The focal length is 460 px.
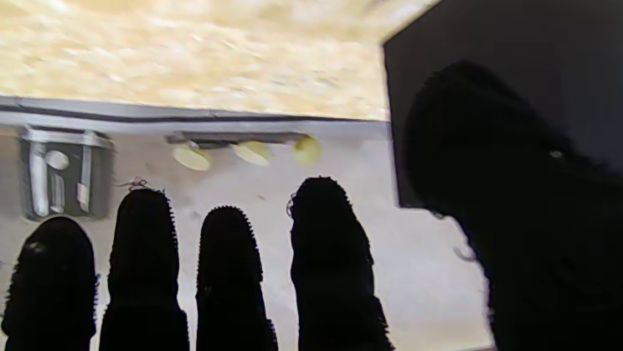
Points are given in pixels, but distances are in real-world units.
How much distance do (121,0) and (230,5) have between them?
0.08m

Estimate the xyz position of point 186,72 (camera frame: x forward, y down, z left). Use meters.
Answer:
(0.436, -0.100, 0.123)

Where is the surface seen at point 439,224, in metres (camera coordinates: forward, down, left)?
(0.671, 0.069, -0.178)

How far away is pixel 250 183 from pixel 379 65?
226mm

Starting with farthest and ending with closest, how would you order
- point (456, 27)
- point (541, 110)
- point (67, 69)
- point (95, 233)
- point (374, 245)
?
point (374, 245) > point (95, 233) > point (67, 69) > point (456, 27) > point (541, 110)

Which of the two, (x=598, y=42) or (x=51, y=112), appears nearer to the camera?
(x=598, y=42)

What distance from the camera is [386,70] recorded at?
1.328 feet

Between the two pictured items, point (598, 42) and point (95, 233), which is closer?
point (598, 42)

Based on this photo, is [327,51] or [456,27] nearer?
[456,27]

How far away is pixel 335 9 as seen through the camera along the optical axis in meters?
0.35

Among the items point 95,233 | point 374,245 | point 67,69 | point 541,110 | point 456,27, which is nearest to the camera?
point 541,110

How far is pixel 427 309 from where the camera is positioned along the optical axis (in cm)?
62.0

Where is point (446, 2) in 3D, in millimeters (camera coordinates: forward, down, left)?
(343, -124, -96)

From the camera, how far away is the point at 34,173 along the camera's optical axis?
1.618 feet

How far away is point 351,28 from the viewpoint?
384 millimetres

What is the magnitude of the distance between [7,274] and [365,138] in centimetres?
48.1

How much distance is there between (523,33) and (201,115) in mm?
407

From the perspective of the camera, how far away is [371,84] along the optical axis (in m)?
0.51

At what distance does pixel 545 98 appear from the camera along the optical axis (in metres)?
0.27

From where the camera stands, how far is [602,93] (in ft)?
0.91

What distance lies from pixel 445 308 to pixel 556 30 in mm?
448

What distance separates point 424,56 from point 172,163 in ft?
1.12

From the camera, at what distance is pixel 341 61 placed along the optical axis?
1.463 feet
